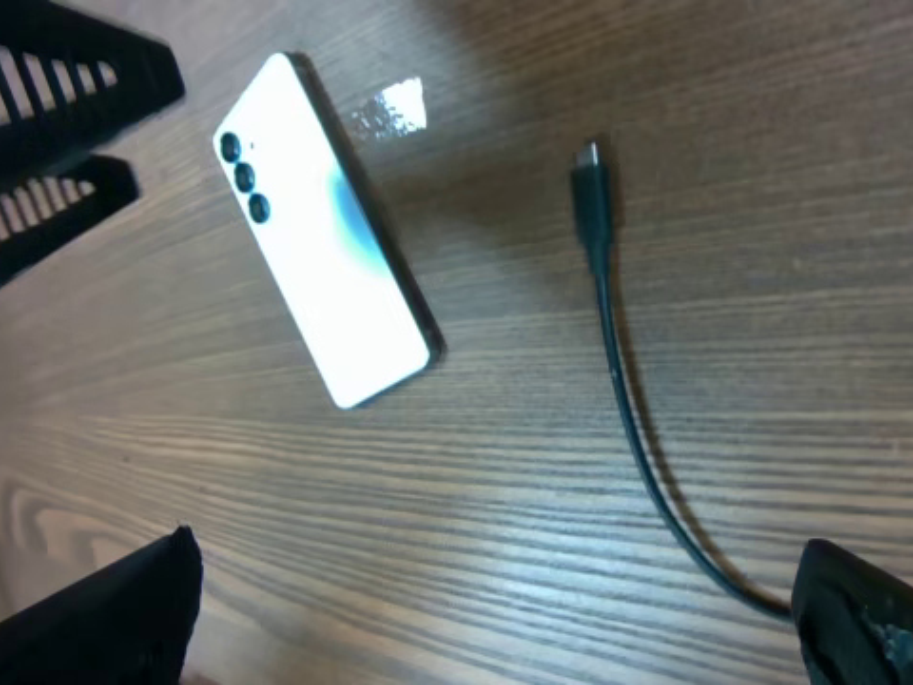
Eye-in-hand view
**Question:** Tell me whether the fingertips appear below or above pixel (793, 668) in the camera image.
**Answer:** above

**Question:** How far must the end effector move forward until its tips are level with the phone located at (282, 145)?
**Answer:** 213 mm

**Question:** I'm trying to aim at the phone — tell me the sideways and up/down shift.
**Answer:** left by 98 mm and up by 37 mm

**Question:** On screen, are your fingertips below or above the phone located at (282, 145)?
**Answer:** below

